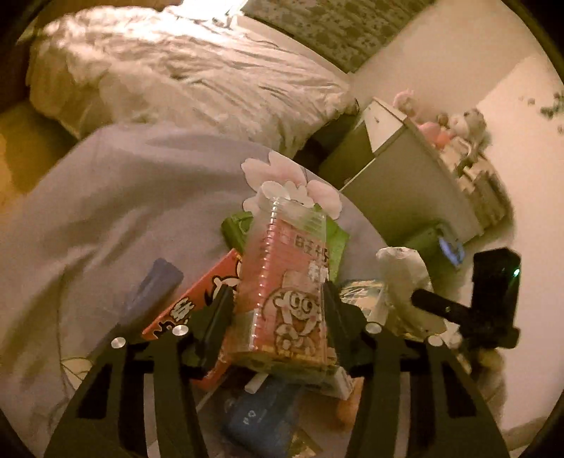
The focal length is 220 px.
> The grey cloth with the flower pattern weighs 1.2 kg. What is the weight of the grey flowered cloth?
The grey flowered cloth weighs 1.2 kg.
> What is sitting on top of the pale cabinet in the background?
Some soft toys are sitting on top of it.
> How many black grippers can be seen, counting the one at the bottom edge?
Two black grippers can be seen.
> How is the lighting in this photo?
Dim and warm
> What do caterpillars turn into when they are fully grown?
Caterpillars turn into butterflies or moths.
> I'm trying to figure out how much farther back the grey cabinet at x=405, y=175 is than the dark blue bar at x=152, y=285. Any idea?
499 millimetres
